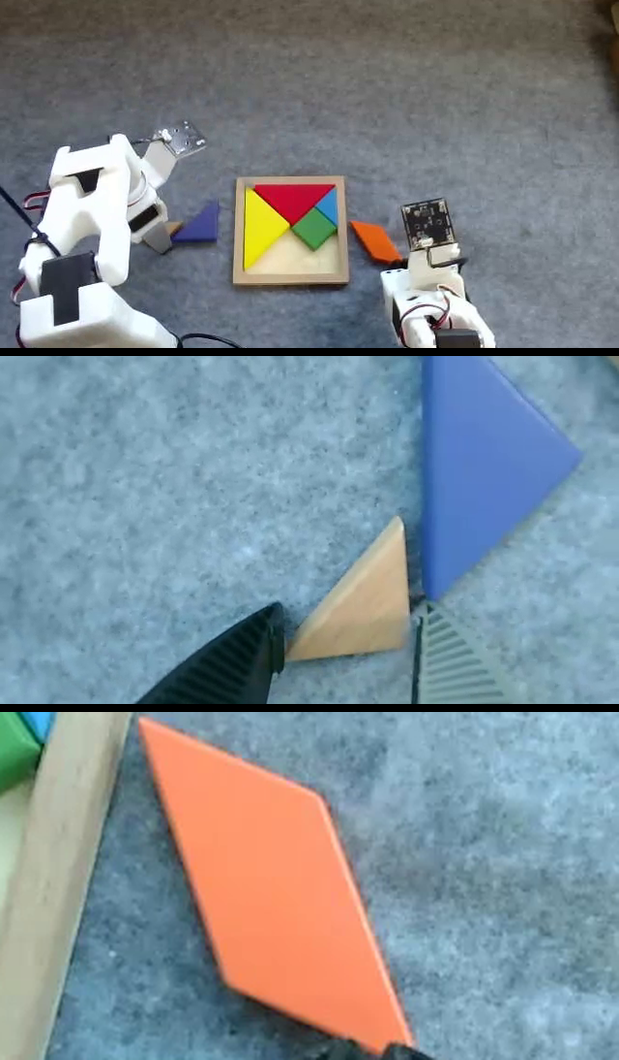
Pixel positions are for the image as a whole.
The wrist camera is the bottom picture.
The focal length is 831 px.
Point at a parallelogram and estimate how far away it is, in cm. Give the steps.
Pixel: (275, 884)
Endpoints: (199, 909), (345, 856)
Size in the image = √((345 − 199)² + (909 − 856)²) = 155 px
Physical size ≈ 2.5 cm
Distance = focal length × physical size / size in the image = 831 × 2.5 / 155 = 13.4 cm
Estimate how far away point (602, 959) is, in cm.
14.9
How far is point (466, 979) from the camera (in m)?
0.15
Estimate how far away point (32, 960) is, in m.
0.13
